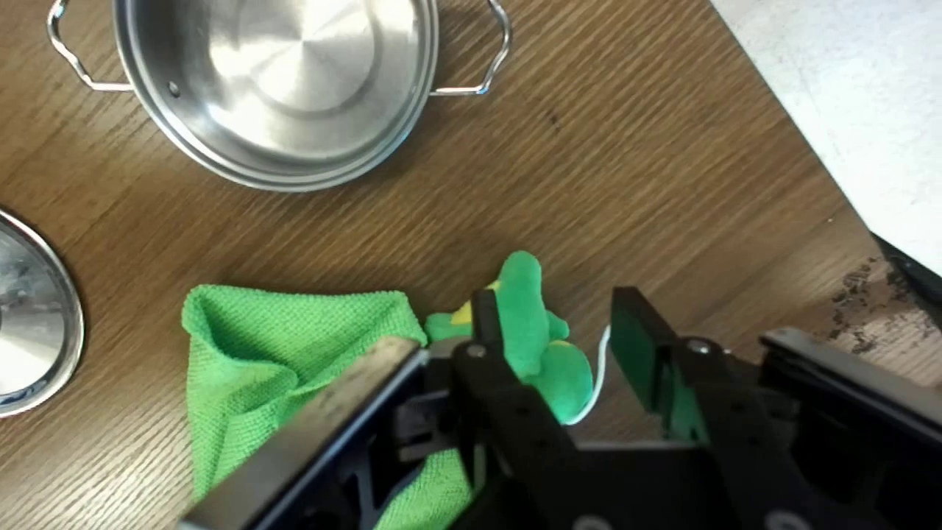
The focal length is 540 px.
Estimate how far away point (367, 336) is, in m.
0.22
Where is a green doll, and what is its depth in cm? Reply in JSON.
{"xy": [525, 327], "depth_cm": 18.6}
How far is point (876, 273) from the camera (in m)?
0.23
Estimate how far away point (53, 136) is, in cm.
20.8
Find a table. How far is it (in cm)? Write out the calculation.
Location: (603, 185)
Opposite edges: (69, 264), (888, 264)
Size in the image = 888 - 69 = 819 px
True size: about 34.6 cm
Depth = focal length * true size / size in the image = 540 * 34.6 / 819 = 22.8 cm
